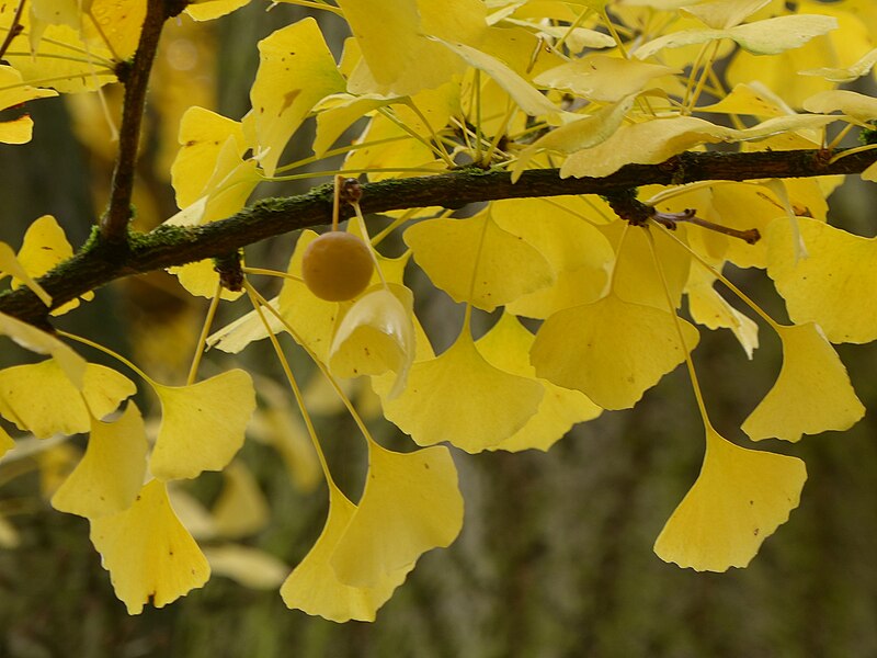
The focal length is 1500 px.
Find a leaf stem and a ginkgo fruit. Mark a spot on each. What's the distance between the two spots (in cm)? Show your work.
Leaf stem: pixel (678, 330), depth ≈ 55.0 cm
Ginkgo fruit: pixel (337, 267), depth ≈ 48.1 cm
Difference across the image ≈ 12.2 cm
Depth difference = 55.0 - 48.1 = 6.9 cm
Total distance = √(difference across the image² + depth difference²) = √(12.2² + 6.9²) = 14.0 cm
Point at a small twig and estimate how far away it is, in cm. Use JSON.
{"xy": [704, 223], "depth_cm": 54.1}
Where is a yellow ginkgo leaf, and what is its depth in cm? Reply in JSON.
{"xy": [750, 34], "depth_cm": 49.3}
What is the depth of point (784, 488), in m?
0.551
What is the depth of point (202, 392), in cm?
55.9
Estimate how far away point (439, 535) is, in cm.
53.0
